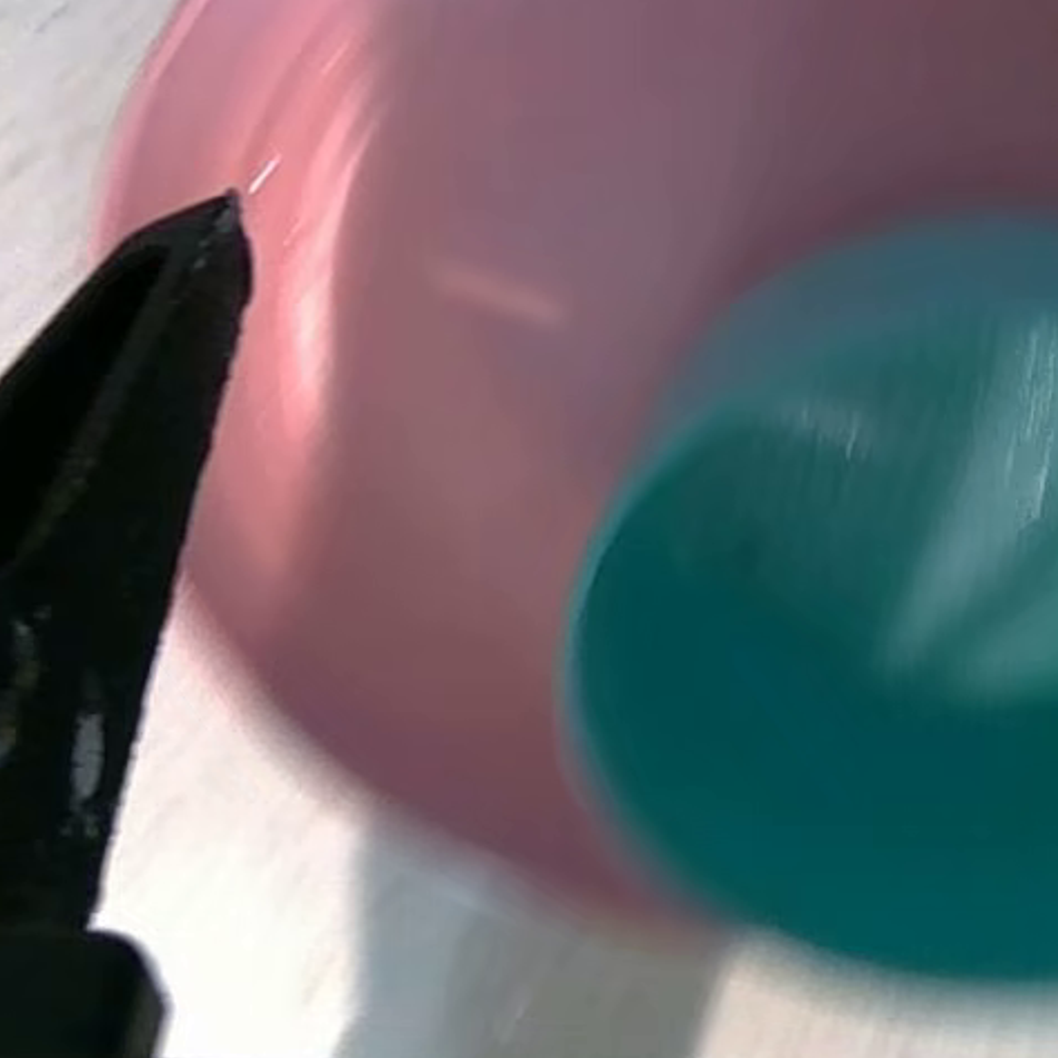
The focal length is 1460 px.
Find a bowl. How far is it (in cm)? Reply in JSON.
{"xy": [945, 635], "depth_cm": 22.9}
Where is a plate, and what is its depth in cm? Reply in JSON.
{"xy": [498, 188], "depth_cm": 21.4}
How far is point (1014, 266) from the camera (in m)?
0.198
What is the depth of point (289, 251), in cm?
22.0
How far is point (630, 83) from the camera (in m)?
0.204
